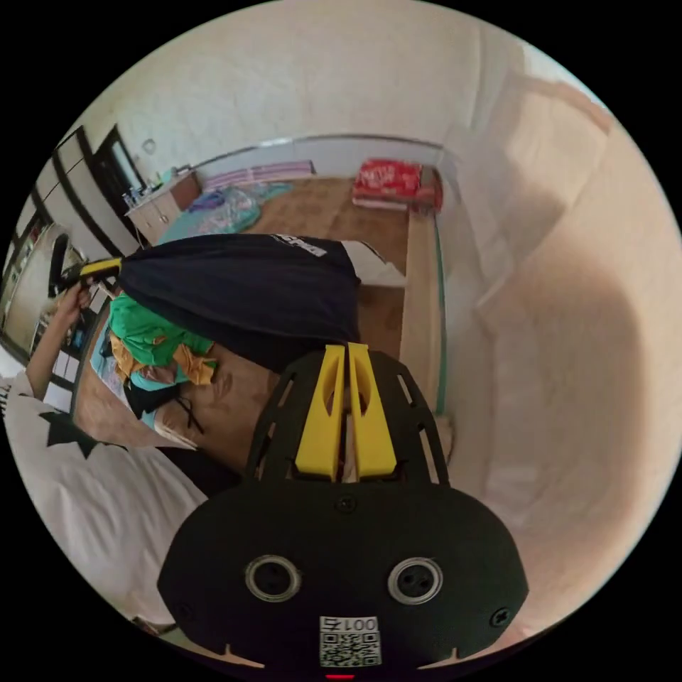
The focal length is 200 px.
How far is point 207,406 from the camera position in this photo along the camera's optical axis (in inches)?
27.37

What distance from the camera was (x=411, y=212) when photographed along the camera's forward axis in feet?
3.59

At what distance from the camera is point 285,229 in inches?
42.89

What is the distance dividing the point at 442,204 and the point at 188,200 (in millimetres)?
2539

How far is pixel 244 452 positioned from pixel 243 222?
1401 mm

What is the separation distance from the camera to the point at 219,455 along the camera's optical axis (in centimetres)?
61.1

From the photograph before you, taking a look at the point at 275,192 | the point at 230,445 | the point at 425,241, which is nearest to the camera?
the point at 230,445

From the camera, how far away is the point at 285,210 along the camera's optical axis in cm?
118.8

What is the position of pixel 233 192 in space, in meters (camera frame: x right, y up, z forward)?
(-1.092, 1.536, 1.450)

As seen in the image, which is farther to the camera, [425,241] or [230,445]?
[425,241]

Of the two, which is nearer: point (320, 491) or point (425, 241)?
point (320, 491)

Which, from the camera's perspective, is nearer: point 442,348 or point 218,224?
point 442,348

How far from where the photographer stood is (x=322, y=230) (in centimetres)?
105.1

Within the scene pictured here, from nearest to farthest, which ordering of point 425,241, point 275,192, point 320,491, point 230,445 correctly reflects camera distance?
point 320,491
point 230,445
point 425,241
point 275,192

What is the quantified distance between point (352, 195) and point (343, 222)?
0.39m

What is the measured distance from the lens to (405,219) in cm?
106.9

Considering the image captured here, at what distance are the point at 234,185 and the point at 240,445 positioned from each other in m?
2.38

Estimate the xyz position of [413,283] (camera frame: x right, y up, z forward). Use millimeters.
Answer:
(319, 294, 854)

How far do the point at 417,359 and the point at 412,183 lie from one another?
43.24 inches

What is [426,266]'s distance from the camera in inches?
35.27

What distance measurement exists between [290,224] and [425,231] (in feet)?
2.73

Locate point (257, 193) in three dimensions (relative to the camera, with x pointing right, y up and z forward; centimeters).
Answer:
(-76.3, 136.8, 136.7)

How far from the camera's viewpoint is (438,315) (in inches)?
30.79
